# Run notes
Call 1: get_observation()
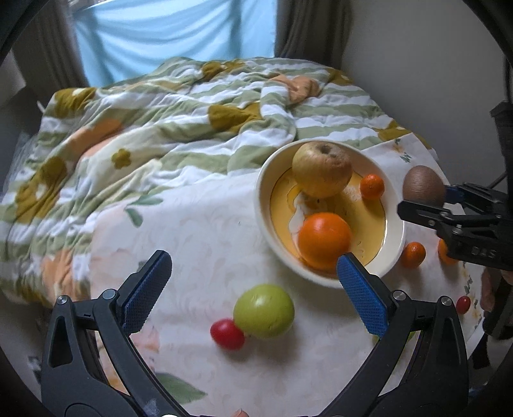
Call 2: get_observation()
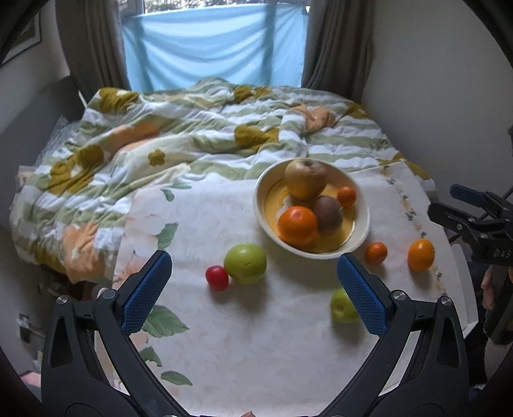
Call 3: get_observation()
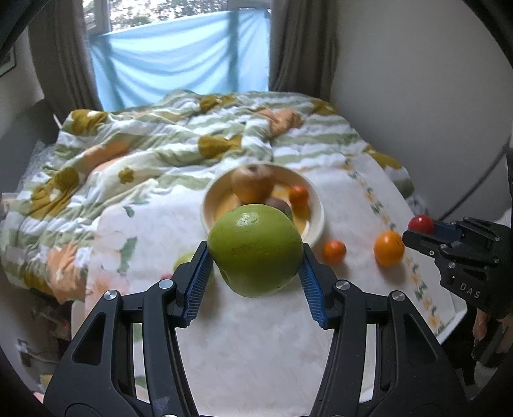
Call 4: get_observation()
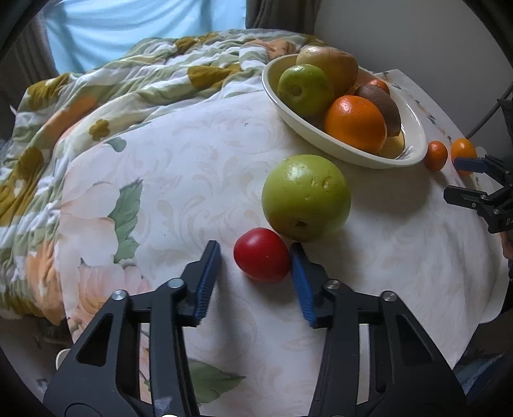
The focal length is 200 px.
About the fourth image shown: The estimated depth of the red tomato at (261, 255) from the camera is 4.0 inches.
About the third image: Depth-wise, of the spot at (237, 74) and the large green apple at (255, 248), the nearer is the large green apple at (255, 248).
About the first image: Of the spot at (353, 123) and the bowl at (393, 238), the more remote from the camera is the spot at (353, 123).
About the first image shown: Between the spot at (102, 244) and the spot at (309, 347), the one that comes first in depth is the spot at (309, 347).
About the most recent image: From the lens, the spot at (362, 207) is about 5.7 inches away.
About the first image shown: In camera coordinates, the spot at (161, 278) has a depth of 3.6 inches.
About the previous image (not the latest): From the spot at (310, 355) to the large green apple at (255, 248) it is 8.8 inches.
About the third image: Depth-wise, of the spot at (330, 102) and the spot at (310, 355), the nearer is the spot at (310, 355).
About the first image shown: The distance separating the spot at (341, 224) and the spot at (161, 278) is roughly 6.4 inches.
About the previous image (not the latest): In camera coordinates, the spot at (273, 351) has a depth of 7.7 inches.
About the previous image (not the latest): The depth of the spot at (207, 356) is 7.3 inches.
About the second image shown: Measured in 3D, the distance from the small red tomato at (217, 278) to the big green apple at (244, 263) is 1.8 inches.
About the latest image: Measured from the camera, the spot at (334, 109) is 5.6 inches away.
